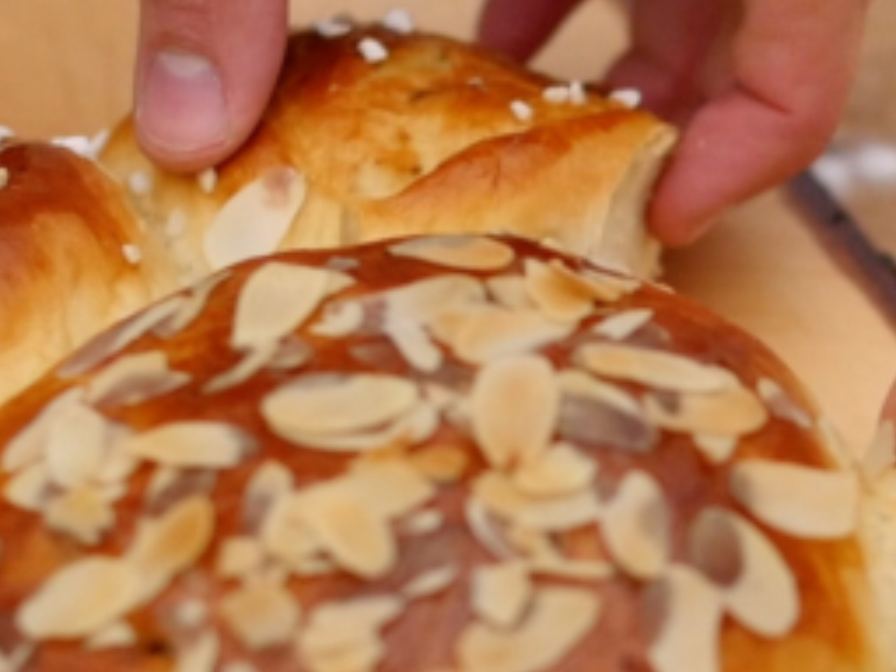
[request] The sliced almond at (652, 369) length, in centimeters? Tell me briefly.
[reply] Measured end to end, the sliced almond at (652, 369) is approximately 1.9 centimetres.
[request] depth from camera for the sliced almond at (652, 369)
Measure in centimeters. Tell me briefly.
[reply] The sliced almond at (652, 369) sits 35.1 centimetres from the camera.
